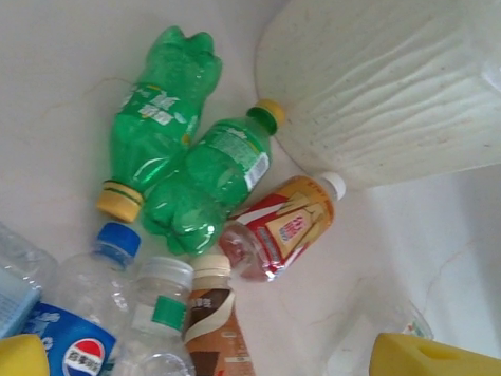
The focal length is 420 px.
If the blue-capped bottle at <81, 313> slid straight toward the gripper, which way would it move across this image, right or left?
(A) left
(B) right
(B) right
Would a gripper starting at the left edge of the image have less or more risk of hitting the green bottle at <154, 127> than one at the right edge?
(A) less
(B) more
(B) more
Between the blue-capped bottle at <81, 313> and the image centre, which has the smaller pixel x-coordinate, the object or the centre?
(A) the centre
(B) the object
(B) the object
